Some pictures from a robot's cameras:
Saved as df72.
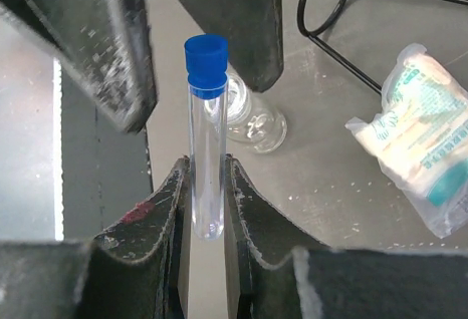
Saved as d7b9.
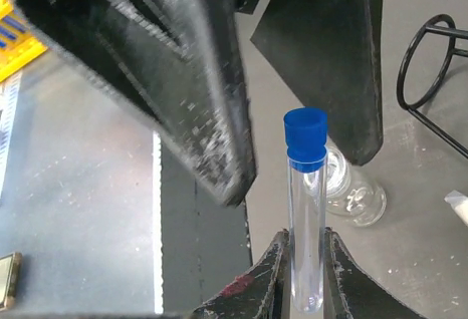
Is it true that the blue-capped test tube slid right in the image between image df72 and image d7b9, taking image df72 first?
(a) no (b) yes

b

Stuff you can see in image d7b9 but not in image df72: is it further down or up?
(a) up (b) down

a

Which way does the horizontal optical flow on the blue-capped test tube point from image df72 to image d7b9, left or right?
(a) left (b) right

b

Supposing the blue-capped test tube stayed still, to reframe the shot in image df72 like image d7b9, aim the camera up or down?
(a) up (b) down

a

